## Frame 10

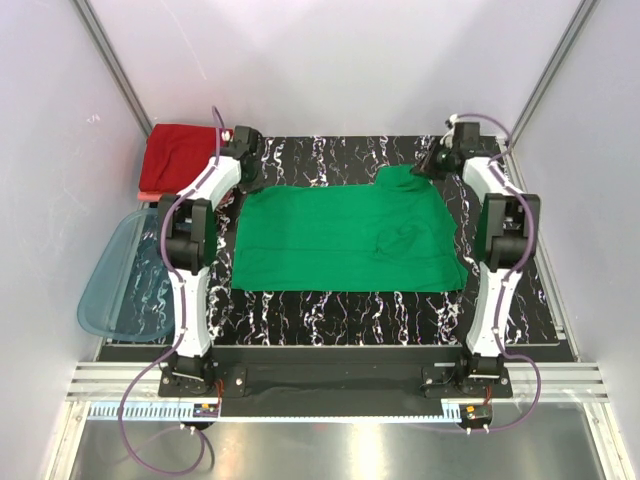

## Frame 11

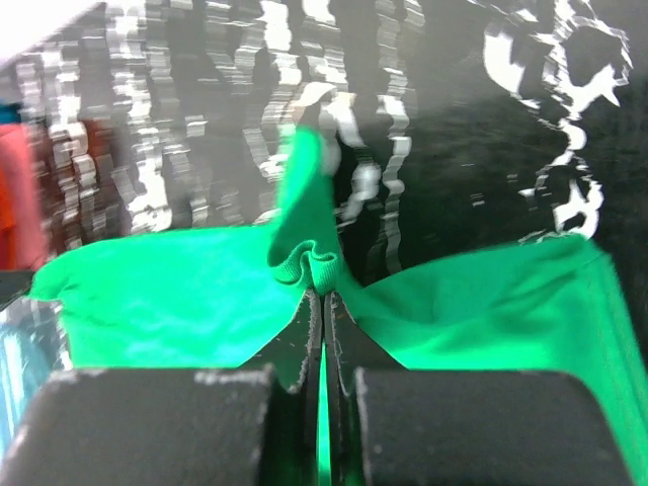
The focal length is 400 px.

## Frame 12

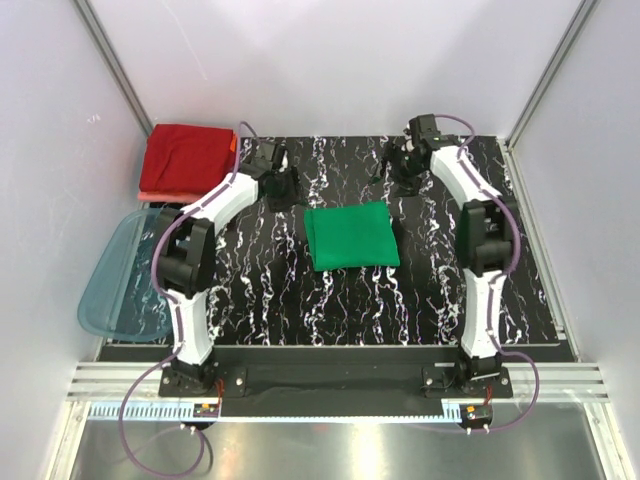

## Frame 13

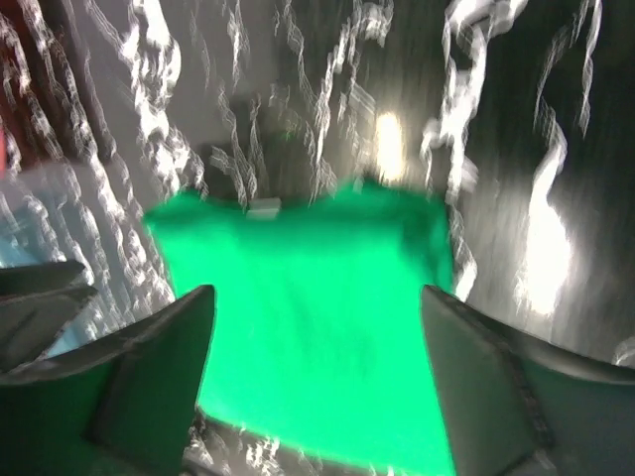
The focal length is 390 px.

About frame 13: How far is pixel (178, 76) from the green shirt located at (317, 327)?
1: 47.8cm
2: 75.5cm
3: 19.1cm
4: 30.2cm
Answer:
3
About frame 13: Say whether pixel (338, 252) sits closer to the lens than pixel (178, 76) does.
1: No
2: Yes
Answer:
2
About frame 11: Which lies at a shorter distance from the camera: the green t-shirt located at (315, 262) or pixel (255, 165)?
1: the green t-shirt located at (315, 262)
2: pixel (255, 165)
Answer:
1
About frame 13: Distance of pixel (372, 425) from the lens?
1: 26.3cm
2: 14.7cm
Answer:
1
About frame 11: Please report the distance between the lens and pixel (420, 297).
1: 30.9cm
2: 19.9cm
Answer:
2
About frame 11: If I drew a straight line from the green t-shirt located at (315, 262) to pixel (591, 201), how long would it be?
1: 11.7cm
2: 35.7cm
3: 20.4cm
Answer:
1
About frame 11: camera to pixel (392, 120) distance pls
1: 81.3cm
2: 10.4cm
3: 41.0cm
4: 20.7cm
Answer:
4
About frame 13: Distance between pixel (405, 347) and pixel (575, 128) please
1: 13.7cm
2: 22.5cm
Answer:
1
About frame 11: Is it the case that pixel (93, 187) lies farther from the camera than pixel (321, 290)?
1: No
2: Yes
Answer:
2
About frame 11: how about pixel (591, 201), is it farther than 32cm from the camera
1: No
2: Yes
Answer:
1
